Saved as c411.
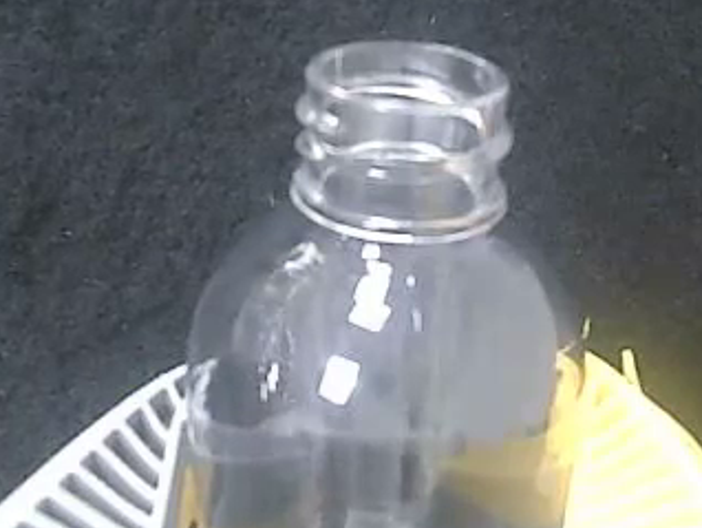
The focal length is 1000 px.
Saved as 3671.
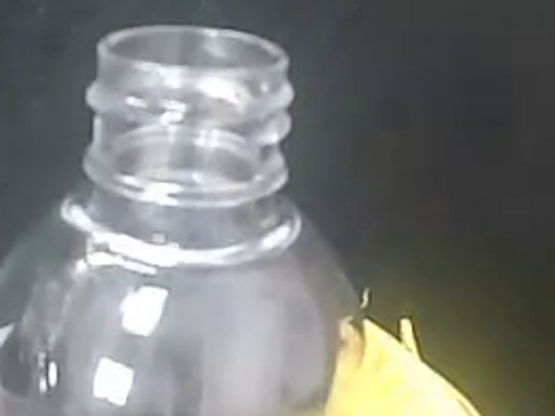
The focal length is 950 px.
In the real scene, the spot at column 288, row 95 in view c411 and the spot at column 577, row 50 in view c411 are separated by 7.1 centimeters, point to point.
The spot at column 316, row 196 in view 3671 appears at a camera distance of 19.4 centimeters.
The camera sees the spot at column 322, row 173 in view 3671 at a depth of 19.5 centimeters.
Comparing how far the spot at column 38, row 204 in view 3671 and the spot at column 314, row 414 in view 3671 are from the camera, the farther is the spot at column 38, row 204 in view 3671.
